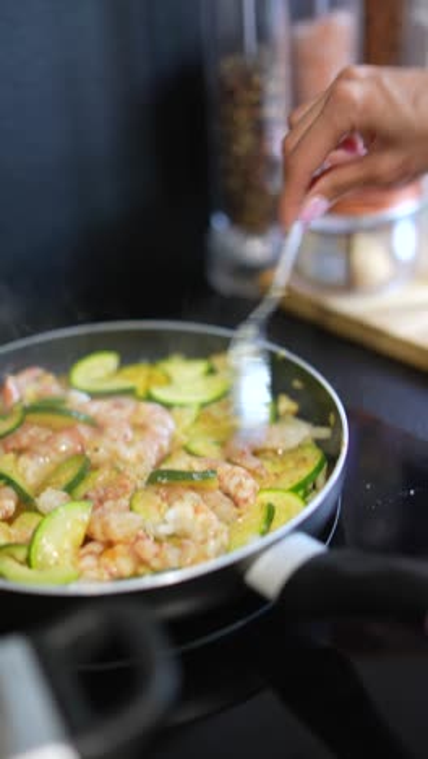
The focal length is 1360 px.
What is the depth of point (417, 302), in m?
0.932
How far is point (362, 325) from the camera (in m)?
0.910
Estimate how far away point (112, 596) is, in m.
0.631
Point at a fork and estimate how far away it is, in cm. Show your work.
Location: (256, 351)
Edge pixels: (239, 443), (294, 222)
Apparent span = √((294 - 239)² + (443 - 222)²) = 228 px
Real span ≈ 14.0 cm
Depth = focal length · real span / apparent span = 1360 · 14.0 / 228 = 83.5 cm
